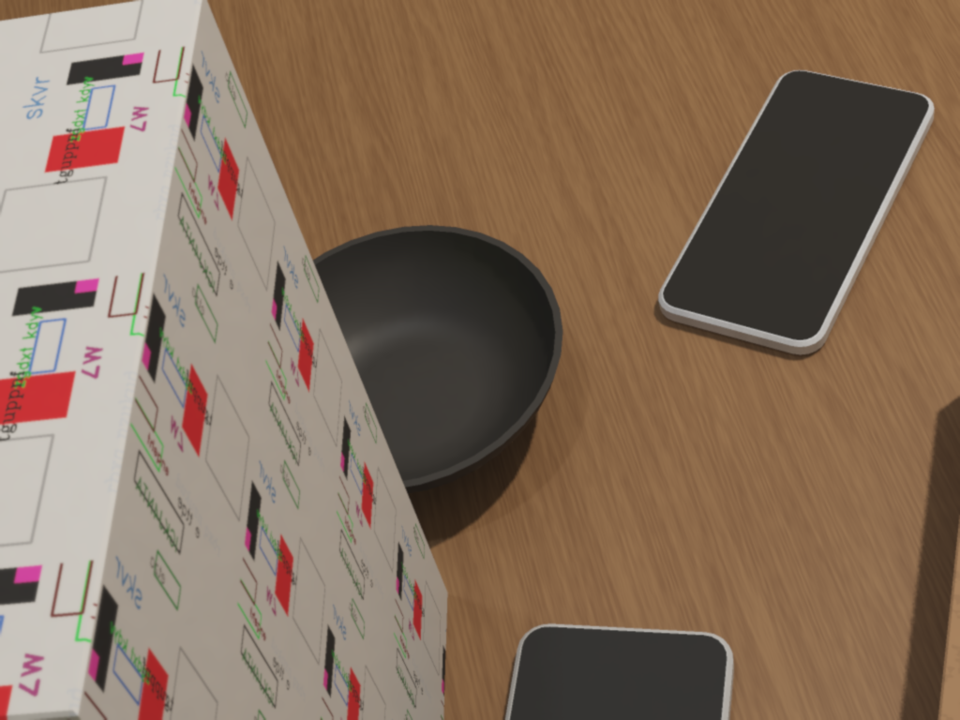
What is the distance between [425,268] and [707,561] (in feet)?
0.58

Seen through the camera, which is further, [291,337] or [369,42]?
[369,42]

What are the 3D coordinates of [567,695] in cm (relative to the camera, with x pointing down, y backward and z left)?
(11.7, -60.6, -3.1)

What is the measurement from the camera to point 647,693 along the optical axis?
600 mm

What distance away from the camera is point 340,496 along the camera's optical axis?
50.6 cm

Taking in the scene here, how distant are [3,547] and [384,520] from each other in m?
0.24

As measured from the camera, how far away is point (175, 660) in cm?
35.7

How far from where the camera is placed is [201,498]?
383 millimetres

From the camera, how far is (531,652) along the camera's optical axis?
61.8 centimetres

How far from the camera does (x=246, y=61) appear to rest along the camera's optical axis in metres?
0.86

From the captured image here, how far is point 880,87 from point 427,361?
0.23 m

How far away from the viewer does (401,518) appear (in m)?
0.58

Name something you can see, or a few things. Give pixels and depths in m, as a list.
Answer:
- phone (797, 211): 0.722 m

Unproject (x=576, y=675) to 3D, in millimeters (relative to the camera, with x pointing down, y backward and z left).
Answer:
(111, -610, -34)

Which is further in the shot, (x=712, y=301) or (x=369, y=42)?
(x=369, y=42)

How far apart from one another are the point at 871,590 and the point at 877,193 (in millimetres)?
184

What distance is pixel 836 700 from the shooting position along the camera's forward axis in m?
0.59

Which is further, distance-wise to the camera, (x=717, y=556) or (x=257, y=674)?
(x=717, y=556)
